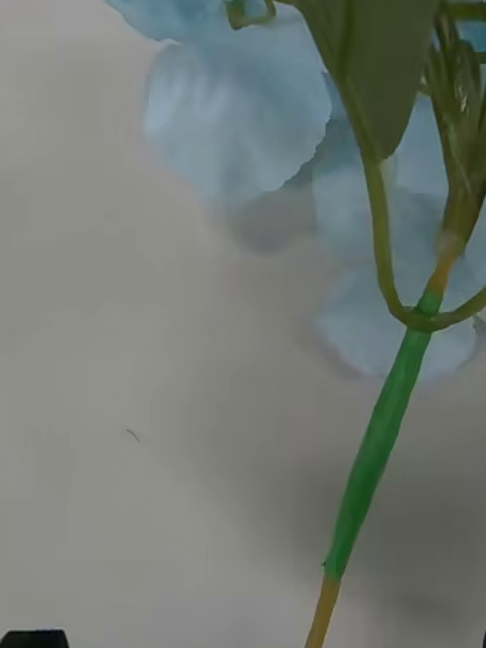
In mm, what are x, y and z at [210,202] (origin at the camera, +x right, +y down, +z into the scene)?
(-8, -31, 153)

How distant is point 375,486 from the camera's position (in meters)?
0.124

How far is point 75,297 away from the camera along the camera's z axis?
0.552 ft

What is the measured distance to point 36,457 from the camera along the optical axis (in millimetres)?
165

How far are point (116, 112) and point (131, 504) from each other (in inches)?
4.33

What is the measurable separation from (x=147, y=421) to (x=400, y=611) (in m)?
0.075

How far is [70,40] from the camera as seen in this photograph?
0.185 metres

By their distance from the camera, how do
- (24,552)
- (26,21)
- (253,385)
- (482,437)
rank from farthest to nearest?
(26,21), (24,552), (253,385), (482,437)

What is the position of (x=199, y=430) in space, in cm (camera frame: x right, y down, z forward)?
(-1.1, 2.6, 14.4)

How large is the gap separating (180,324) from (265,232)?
32 millimetres

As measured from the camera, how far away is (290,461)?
13.3 centimetres

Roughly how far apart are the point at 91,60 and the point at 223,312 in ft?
0.303

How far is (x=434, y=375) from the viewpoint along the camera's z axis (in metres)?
0.122

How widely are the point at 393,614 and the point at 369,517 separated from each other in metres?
0.020

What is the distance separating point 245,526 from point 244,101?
95mm

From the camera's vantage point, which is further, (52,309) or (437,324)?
(52,309)

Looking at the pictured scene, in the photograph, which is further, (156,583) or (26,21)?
(26,21)

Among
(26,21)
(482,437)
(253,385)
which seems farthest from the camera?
(26,21)

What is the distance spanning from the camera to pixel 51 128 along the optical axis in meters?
0.183

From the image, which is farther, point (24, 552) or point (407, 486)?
point (24, 552)

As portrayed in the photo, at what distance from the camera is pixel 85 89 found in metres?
0.179

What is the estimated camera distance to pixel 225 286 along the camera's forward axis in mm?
148

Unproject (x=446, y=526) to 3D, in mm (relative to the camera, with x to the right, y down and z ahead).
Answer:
(42, 42, 116)
